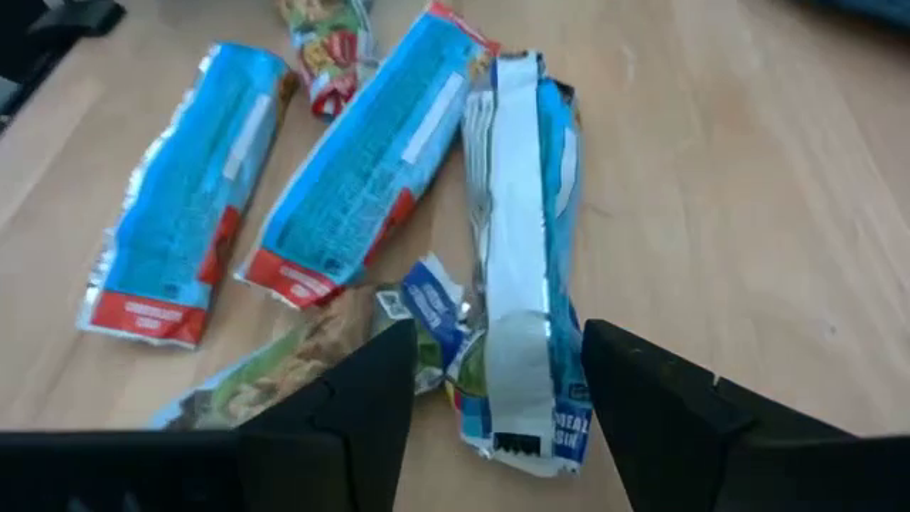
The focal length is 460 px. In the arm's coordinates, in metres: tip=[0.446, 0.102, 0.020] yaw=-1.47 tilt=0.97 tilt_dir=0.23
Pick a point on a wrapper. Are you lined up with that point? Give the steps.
Wrapper: at (162, 260)
Going straight down, the gripper lands at: (502, 337)
Error right in the image: about -0.108 m
Error up in the image: about 0.037 m
Image right, in the arm's axes = (cos(yaw), sin(yaw)) = (cos(-1.47), sin(-1.47)) = (0.101, -0.995)
Image up, in the arm's axes = (-sin(yaw), cos(yaw)) = (0.995, 0.101)
Move = error right * image right + error up * image up = -0.108 * (0.101, -0.995) + 0.037 * (0.995, 0.101) = (0.026, 0.111) m
Target = tip + move = (0.446, 0.102) + (0.026, 0.111) = (0.472, 0.213) m
Length of the move = sqrt(0.026^2 + 0.111^2) = 0.114 m
Lined up (within 0.02 m)? 0.114 >= 0.02, so no
